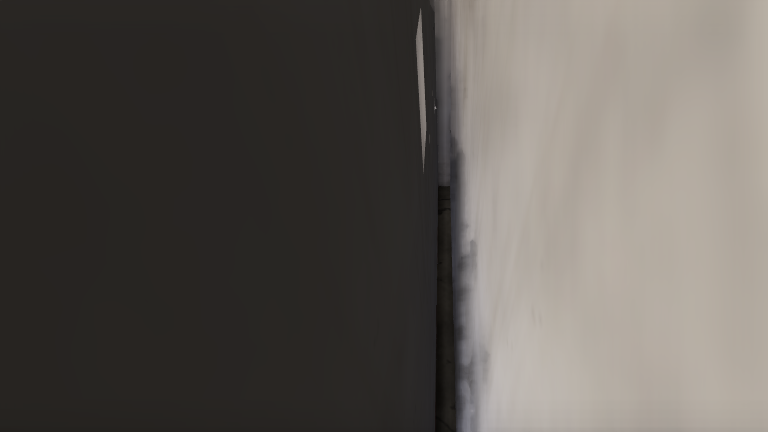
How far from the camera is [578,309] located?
0.437 ft

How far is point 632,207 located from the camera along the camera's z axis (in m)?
0.094

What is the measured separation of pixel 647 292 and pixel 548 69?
12.0cm

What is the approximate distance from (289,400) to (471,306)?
60.0 cm

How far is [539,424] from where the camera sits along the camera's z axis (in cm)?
19.0

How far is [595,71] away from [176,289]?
0.439ft

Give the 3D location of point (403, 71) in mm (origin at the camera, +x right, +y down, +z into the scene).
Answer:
(25, -187, 465)

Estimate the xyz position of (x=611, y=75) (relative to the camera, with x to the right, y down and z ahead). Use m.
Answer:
(0.067, -0.041, 0.106)

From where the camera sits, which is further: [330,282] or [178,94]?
[330,282]

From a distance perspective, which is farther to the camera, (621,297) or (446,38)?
(446,38)

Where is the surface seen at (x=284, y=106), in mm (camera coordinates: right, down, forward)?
(-32, -36, 117)

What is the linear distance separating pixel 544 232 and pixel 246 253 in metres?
0.143

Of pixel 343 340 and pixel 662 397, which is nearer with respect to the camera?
pixel 662 397

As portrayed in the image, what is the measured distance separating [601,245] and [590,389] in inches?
2.01

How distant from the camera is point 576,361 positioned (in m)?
0.136

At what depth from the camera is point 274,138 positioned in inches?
4.32

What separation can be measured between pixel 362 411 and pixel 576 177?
18.4cm

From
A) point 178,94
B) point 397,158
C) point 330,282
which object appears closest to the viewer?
point 178,94

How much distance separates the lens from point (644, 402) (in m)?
0.089

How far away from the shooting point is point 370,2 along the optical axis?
10.10 inches

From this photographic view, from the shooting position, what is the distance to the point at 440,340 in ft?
6.886

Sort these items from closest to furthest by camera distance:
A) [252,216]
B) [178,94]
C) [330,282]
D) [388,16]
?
[178,94] < [252,216] < [330,282] < [388,16]

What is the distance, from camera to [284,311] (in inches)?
4.56
